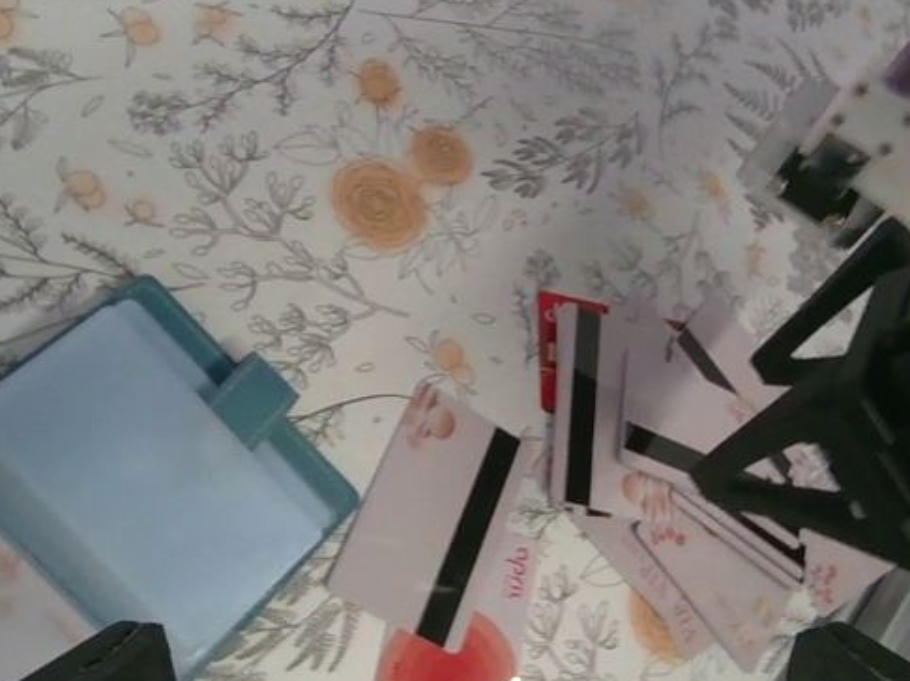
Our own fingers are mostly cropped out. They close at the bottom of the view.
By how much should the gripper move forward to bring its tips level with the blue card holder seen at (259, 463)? 14.4 cm.
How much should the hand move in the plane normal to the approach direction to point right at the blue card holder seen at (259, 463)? 6.9 cm left and 5.9 cm down.
